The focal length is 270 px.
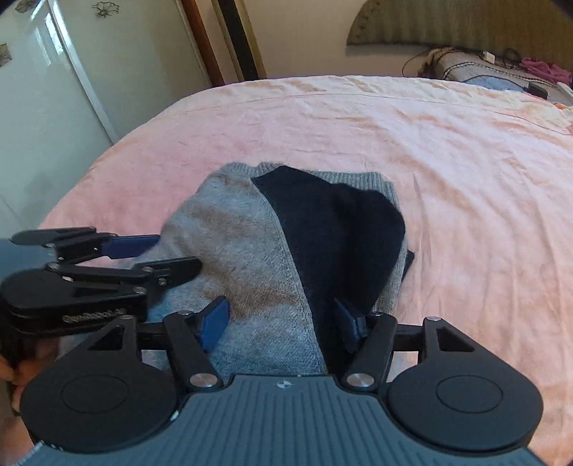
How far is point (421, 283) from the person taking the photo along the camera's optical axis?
0.164 meters

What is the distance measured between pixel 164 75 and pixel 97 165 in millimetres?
760

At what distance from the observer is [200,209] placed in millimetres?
202

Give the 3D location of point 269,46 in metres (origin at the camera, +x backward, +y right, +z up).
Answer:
(-1.090, -0.073, 0.977)

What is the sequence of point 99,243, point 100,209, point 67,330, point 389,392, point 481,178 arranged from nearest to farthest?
point 389,392 → point 67,330 → point 99,243 → point 481,178 → point 100,209

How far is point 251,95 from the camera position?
0.542 m

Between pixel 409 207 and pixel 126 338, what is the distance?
8.79 inches

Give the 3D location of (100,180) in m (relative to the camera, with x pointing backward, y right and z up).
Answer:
(-0.454, -0.385, 0.125)

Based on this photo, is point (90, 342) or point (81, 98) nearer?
point (90, 342)

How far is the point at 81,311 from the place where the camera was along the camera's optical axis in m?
0.096

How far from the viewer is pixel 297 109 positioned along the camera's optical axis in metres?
0.414

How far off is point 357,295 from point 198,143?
1.249 ft

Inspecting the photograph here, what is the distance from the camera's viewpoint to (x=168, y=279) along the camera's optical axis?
16.3cm

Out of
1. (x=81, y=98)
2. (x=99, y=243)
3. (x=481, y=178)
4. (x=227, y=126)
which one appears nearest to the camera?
(x=99, y=243)

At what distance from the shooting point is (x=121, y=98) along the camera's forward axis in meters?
0.804

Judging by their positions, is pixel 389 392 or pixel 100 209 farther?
pixel 100 209

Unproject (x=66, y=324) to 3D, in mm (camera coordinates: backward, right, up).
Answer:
(-92, -105, -41)

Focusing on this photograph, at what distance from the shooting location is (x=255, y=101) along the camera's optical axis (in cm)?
49.8

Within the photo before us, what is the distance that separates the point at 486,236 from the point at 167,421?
23.2 cm

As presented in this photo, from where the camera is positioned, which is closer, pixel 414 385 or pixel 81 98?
pixel 414 385

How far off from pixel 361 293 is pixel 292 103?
1.348ft

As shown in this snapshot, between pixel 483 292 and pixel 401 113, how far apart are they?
298 millimetres

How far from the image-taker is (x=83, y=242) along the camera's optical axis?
162 millimetres
